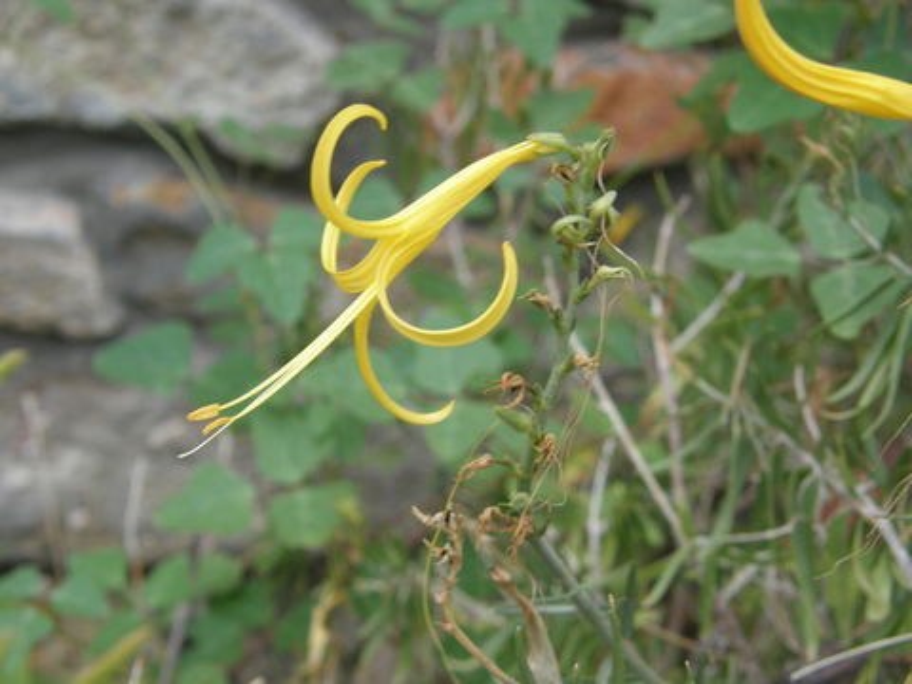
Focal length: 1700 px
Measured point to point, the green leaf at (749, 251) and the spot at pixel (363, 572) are 0.119 m apart.
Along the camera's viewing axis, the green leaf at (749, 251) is 0.329 m out.
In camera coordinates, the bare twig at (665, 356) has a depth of 0.347 m.
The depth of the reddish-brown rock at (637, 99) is 0.432 m.
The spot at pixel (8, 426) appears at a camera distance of 0.419 m.
